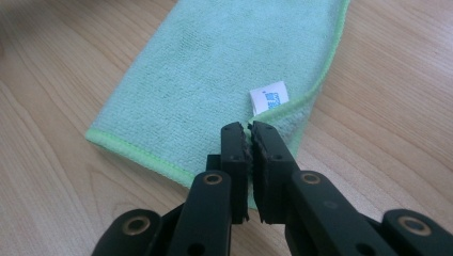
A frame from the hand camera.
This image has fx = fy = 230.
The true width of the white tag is 0.02 meters.
